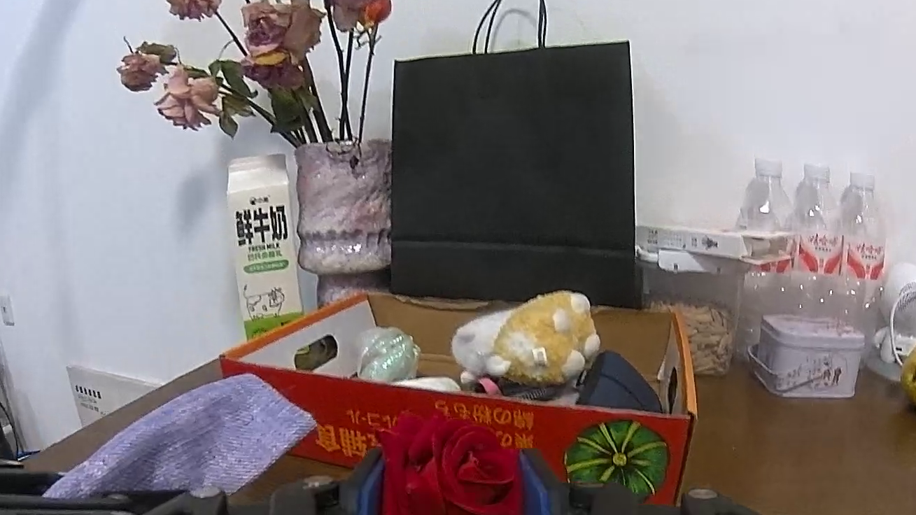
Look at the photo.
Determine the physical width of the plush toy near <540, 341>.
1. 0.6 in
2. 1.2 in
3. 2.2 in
3.
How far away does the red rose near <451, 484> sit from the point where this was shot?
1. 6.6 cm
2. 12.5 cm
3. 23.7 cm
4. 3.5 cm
2.
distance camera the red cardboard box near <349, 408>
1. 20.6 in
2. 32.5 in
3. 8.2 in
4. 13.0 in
4.
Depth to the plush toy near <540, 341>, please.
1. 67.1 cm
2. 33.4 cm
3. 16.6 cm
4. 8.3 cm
2.
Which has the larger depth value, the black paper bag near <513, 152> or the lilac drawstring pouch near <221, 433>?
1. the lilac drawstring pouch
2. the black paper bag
2.
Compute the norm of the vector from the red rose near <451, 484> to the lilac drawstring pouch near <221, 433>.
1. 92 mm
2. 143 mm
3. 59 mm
2.
